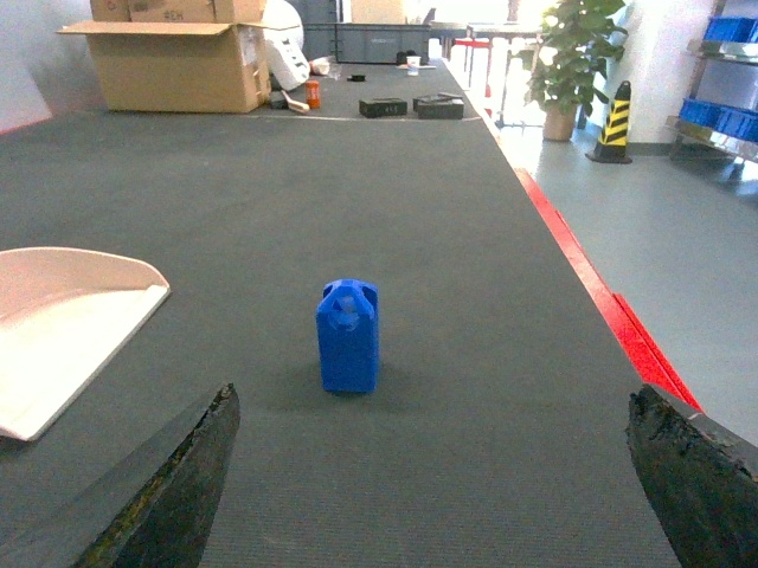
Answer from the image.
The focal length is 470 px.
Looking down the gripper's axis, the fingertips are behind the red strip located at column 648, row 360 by 0.275 meters.
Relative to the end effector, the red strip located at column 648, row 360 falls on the right.
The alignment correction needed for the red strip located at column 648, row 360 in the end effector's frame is 0.236 meters right and 0.207 meters down.
